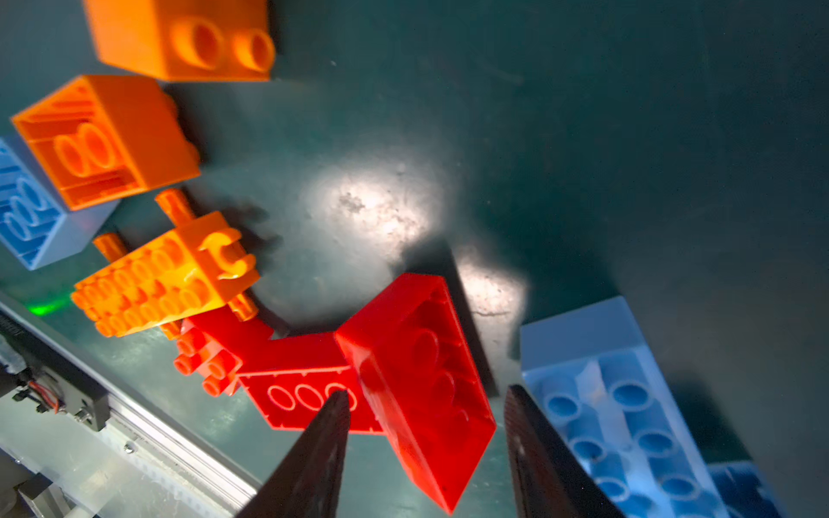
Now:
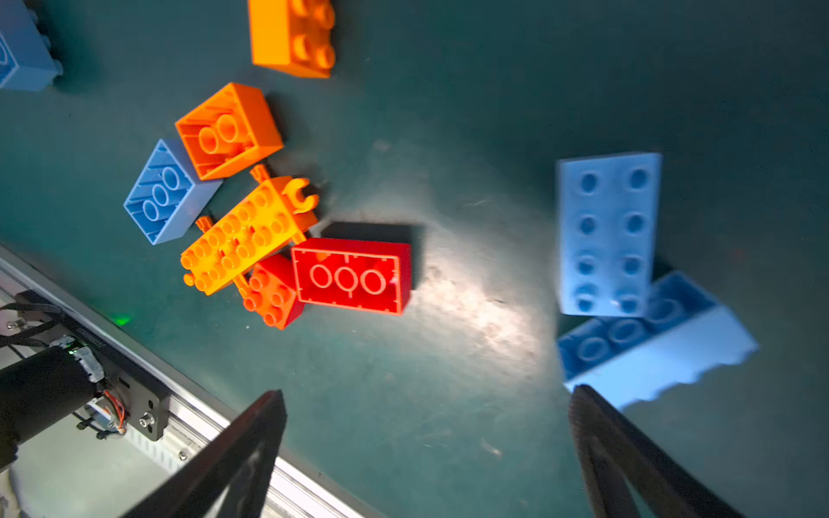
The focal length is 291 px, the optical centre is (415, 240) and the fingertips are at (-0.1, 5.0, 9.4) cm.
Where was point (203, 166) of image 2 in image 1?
[72, 189]
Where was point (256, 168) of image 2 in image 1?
[164, 196]
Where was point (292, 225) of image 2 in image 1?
[215, 297]
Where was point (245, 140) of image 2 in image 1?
[124, 170]
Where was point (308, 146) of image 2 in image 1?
[244, 173]
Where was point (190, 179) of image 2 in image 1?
[57, 206]
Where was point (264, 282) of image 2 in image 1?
[197, 346]
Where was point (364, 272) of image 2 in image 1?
[326, 387]
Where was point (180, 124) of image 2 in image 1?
[20, 121]
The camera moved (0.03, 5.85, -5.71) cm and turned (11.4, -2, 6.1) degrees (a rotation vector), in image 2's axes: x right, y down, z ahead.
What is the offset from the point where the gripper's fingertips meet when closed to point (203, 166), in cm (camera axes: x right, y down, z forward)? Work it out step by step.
In image 1: (72, 189)
Lens distortion: small
Corrected for the turn = (72, 189) rotated by (-11.4, 2, -6.1) degrees = (96, 283)
Shift in y = 283 - 166 = 117 px
Pixels from centre = 283 - 240 = 43 px
Depth = (focal length * move down - pixels from centre * move ahead) / shift = (291 * 5.85 - 43 * (-5.71)) / 117 = (1702.35 - (-245.53)) / 117 = 1947.88 / 117 = 16.6 cm
Right of the camera ~ -12.1 cm
Down from the camera ~ -4.0 cm
Offset = (right, down, depth) - fingertips = (-12.1, -4.0, 16.6) - (-0.1, 5.0, 9.4) = (-12.0, -9.0, 7.2) cm
Would closing now pinch that exact spot? no
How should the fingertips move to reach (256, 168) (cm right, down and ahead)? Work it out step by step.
In image 1: (164, 196)
Lens distortion: small
Corrected for the turn = (164, 196) rotated by (-11.4, 2, -6.1) degrees = (181, 280)
Shift in y = 280 - 168 = 112 px
Pixels from centre = 280 - 240 = 40 px
Depth = (focal length * move down - pixels from centre * move ahead) / shift = (291 * 5.85 - 40 * (-5.71)) / 112 = (1702.35 - (-228.4)) / 112 = 1930.75 / 112 = 17.2 cm
Right of the camera ~ -9.4 cm
Down from the camera ~ -4.0 cm
Offset = (right, down, depth) - fingertips = (-9.4, -4.0, 17.2) - (-0.1, 5.0, 9.4) = (-9.3, -9.0, 7.8) cm
Would closing now pinch that exact spot? no
